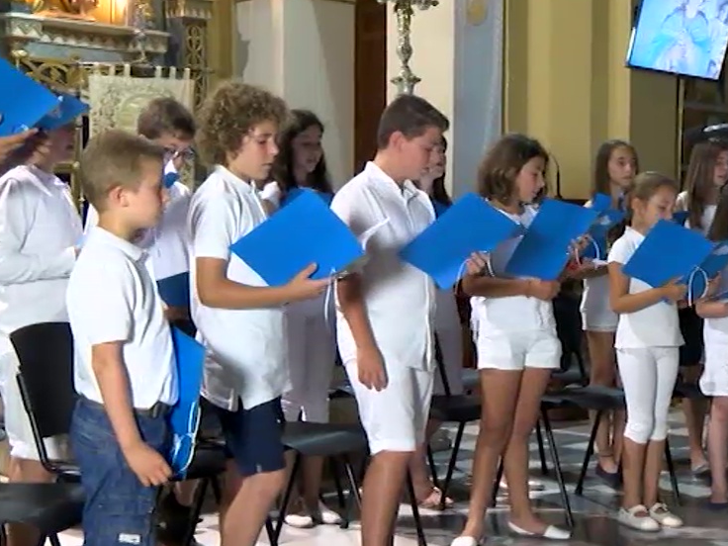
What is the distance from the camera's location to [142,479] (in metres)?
2.32

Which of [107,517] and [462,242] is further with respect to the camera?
[462,242]

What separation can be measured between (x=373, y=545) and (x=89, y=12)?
6100 mm

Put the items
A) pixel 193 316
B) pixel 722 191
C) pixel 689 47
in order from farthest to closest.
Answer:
pixel 689 47
pixel 722 191
pixel 193 316

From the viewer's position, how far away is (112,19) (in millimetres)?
8327

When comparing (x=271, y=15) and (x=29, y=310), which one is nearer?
(x=29, y=310)

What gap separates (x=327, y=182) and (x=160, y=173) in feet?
5.22

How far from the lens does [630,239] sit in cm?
389

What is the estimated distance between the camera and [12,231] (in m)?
2.92

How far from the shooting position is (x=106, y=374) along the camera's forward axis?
2.29 m

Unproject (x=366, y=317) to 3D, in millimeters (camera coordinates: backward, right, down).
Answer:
(-2856, 6, 99)

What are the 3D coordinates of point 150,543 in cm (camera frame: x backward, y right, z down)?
(-239, -40, 51)

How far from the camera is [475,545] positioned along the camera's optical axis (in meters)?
3.54

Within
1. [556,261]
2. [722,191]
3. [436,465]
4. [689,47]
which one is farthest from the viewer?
[689,47]

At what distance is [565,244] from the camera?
130 inches

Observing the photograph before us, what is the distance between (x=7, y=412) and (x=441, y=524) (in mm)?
1498

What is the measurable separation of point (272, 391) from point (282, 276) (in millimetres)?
251

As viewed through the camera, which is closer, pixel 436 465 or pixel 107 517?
pixel 107 517

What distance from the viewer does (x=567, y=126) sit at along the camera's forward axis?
6491 mm

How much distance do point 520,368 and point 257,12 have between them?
210 inches

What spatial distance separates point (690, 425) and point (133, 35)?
196 inches

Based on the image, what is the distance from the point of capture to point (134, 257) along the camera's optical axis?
2.38 meters

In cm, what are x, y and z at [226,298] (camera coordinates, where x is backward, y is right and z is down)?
(-264, -29, 5)
